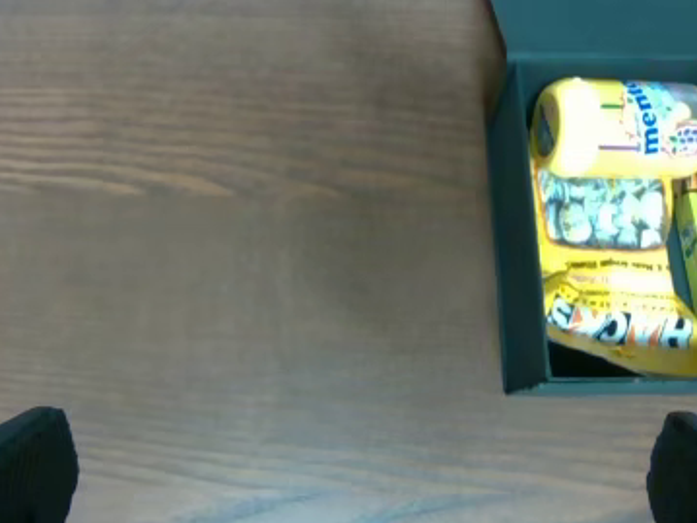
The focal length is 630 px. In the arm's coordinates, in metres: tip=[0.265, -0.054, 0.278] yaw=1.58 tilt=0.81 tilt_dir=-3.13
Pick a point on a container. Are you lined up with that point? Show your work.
Container: pixel (507, 222)
Going straight down, the gripper lands at: (355, 451)
Gap right in the image ≈ 0.090 m
Gap up in the image ≈ 0.128 m
Image right, in the arm's axes = (cos(yaw), sin(yaw)) = (cos(1.58), sin(1.58)) = (-0.009, 1.000)
Image up, in the arm's axes = (-sin(yaw), cos(yaw)) = (-1.000, -0.009)
Move = gap right × image right + gap up × image up = 0.090 × (-0.009, 1.000) + 0.128 × (-1.000, -0.009) = (-0.129, 0.089) m
Target = tip + move = (0.265, -0.054) + (-0.129, 0.089) = (0.136, 0.035) m
Length of the move = √((-0.129)² + 0.089²) = 0.157 m
Lined up (within 0.02 m)? 0.157 ≥ 0.02, so no
